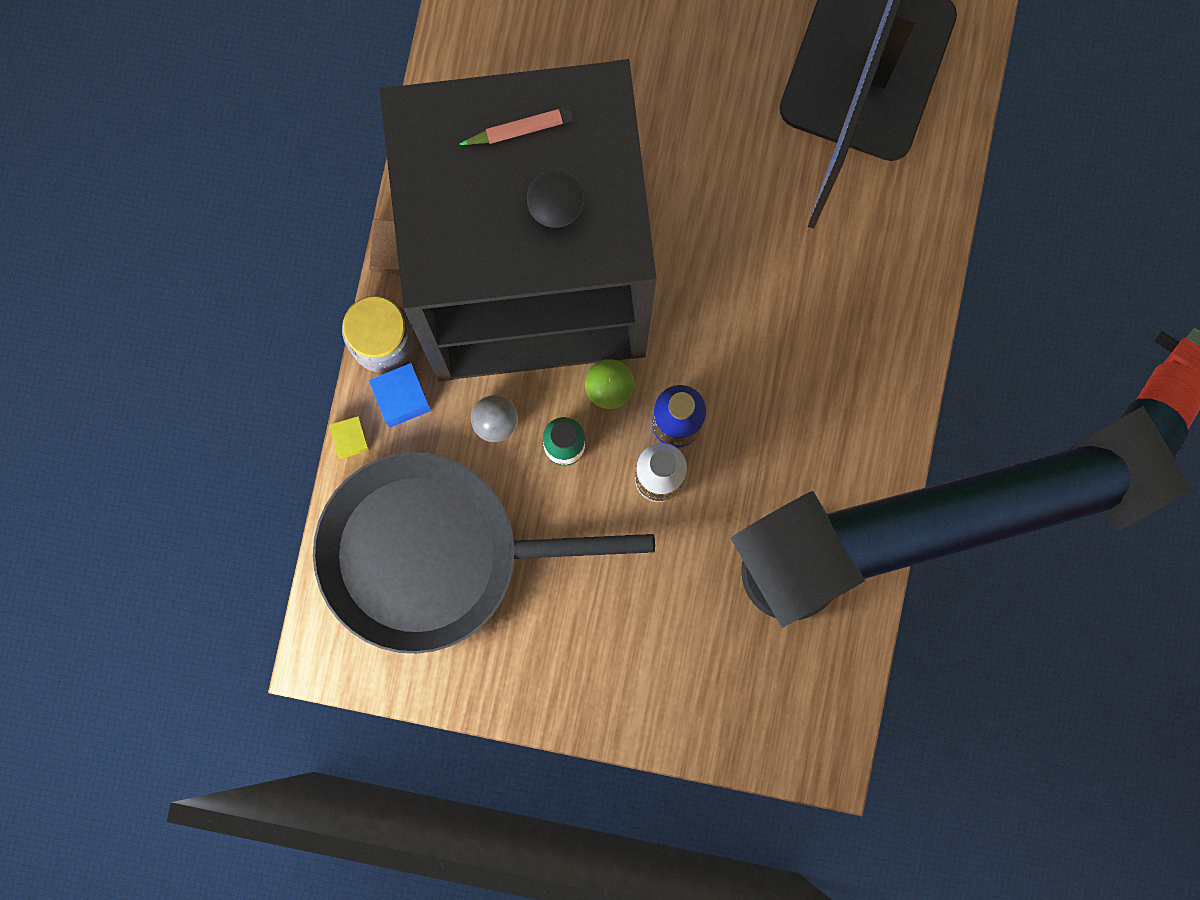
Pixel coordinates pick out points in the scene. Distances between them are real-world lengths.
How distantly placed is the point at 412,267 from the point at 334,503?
0.525m

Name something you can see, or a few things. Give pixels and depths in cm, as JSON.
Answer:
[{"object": "jar", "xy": [378, 333], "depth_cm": 267.5}, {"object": "pan", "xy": [426, 552], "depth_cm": 275.2}]

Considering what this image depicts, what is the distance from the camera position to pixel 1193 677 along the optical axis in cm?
346.9

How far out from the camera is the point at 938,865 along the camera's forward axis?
3.436 m

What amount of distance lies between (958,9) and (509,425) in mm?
766

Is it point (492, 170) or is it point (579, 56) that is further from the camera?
point (579, 56)

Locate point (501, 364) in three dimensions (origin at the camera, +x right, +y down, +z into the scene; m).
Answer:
(-0.119, -0.104, 2.764)

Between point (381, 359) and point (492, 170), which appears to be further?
point (381, 359)

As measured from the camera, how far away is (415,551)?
275.2cm

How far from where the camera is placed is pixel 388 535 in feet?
9.035

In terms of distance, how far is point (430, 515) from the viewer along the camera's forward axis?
9.044ft

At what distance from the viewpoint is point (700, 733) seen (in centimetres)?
273.2

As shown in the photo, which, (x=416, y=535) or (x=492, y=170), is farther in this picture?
(x=416, y=535)

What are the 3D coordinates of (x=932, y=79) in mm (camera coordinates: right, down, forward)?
(410, -457, 2813)

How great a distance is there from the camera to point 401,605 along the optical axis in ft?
9.003

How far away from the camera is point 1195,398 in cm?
236.5

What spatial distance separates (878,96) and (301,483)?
116.3 cm

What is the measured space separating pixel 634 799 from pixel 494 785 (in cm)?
21.3
